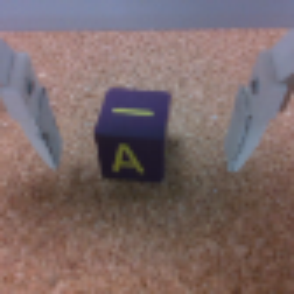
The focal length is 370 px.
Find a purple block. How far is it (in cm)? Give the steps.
Location: (131, 127)
Endpoints: (127, 175), (135, 92)
Size in pixels = √((135 - 127)² + (175 - 92)²) = 83 px
Actual size ≈ 4.3 cm
Depth = focal length × actual size / size in pixels = 370 × 4.3 / 83 = 19.2 cm
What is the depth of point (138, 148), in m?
0.18
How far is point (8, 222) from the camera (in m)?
0.18
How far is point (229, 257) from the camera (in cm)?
16.8
